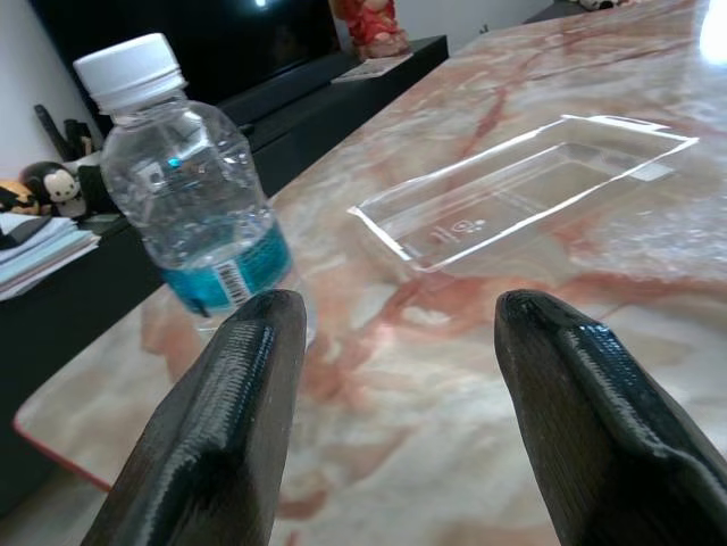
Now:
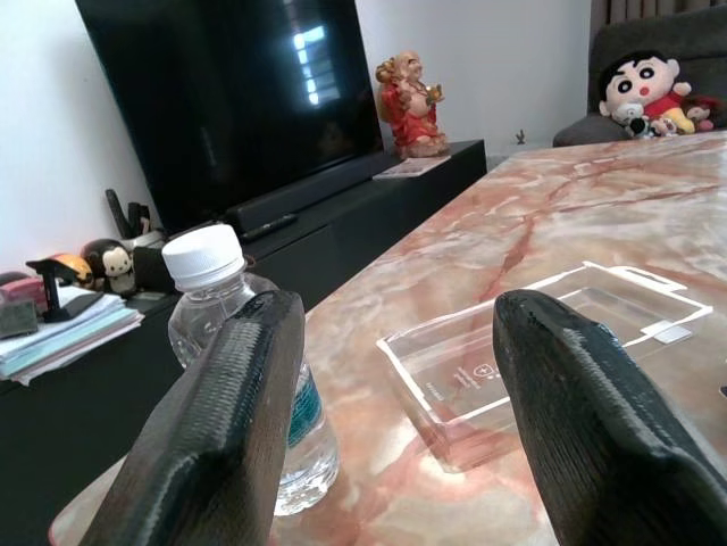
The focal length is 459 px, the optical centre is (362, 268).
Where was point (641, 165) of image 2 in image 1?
[615, 30]
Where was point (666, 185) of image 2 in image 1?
[641, 46]
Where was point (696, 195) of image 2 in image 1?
[674, 50]
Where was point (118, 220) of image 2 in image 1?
[55, 140]
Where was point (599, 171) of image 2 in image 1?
[571, 40]
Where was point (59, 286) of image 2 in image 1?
[1, 212]
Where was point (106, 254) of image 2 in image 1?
[47, 178]
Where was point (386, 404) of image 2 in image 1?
[362, 267]
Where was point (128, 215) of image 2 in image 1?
[66, 134]
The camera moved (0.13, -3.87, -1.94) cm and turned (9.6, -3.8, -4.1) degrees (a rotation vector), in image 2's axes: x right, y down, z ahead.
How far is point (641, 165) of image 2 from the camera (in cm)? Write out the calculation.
In image 1: (615, 30)
Lens distortion: small
Without the rotation = (615, 30) rotated by (-9.6, 3.8, 4.1) degrees = (651, 132)
Shift in y = 132 - 165 = -33 px
Pixels from centre = 132 - 268 = -136 px
Depth = (focal length * move down - pixels from centre * move ahead) / shift = (459 * (-3.87) - (-136) * (-1.94)) / (-33) = (-1776.33 - 263.84) / (-33) = -2040.17 / (-33) = 61.8 cm
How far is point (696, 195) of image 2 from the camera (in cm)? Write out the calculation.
In image 1: (674, 50)
Lens distortion: small
Without the rotation = (674, 50) rotated by (-9.6, 3.8, 4.1) degrees = (712, 153)
Shift in y = 153 - 195 = -42 px
Pixels from centre = 153 - 268 = -115 px
Depth = (focal length * move down - pixels from centre * move ahead) / shift = (459 * (-3.87) - (-115) * (-1.94)) / (-42) = (-1776.33 - 223.1) / (-42) = -1999.43 / (-42) = 47.6 cm
